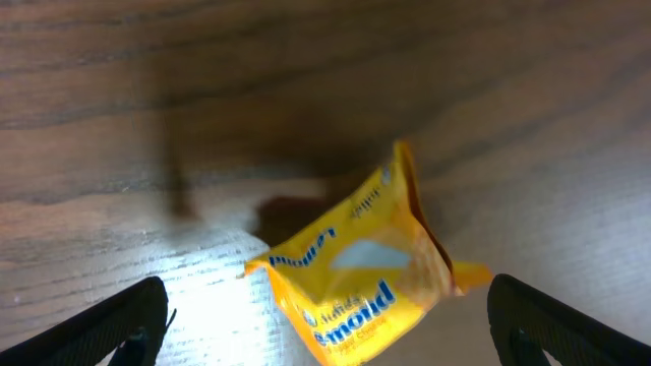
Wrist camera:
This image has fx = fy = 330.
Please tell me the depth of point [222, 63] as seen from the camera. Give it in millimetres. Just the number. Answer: 114
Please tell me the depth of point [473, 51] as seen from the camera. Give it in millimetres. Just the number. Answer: 127
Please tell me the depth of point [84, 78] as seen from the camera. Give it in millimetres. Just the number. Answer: 107
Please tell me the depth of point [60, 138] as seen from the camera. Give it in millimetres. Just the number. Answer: 110
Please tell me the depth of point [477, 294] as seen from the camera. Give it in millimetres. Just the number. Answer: 151
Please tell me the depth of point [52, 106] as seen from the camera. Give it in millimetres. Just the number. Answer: 108
